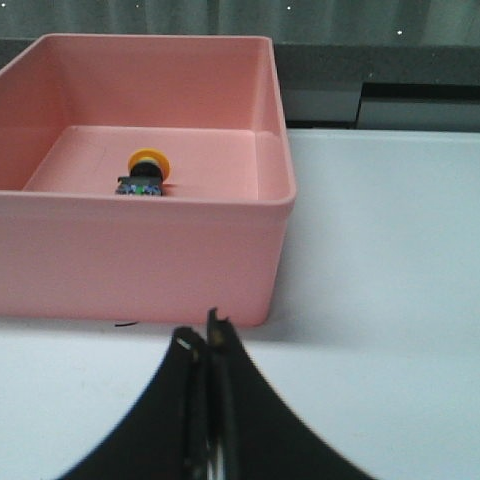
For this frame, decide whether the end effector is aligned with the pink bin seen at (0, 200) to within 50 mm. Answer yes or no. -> No
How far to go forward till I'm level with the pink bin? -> 157 mm
